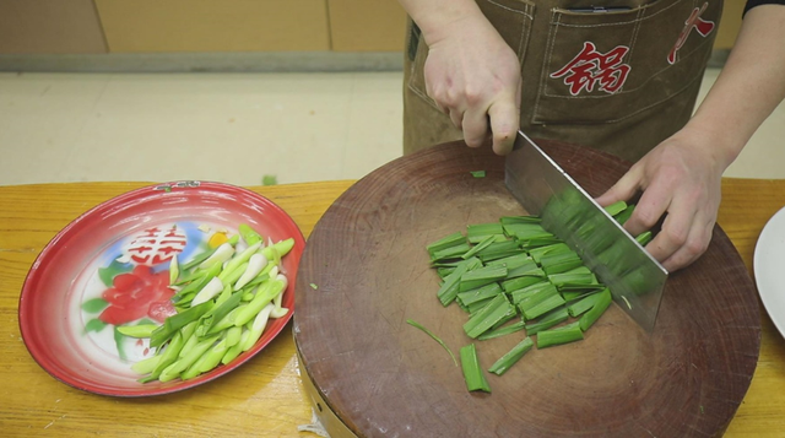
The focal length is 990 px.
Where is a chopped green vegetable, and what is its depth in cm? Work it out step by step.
Pixel: (433, 338)
Opposite edges: (407, 319), (456, 361)
Size in pixels = √((456 - 407)² + (361 - 319)²) = 65 px
Actual size ≈ 6.0 cm
Depth = focal length × actual size / size in pixels = 990 × 6.0 / 65 = 91.4 cm
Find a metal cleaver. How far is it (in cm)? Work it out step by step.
Pixel: (588, 230)
Opposite edges: (514, 146), (659, 306)
Size in pixels = √((659 - 514)² + (306 - 146)²) = 216 px
Actual size ≈ 20.6 cm
Depth = focal length × actual size / size in pixels = 990 × 20.6 / 216 = 94.4 cm
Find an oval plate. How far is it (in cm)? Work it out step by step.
Pixel: (144, 253)
Opposite edges: (28, 349), (261, 196)
Size in pixels = √((261 - 28)² + (349 - 196)²) = 279 px
Actual size ≈ 29.4 cm
Depth = focal length × actual size / size in pixels = 990 × 29.4 / 279 = 104.3 cm
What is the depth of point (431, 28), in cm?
102.1
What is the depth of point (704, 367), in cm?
87.9
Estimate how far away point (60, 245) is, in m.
1.051
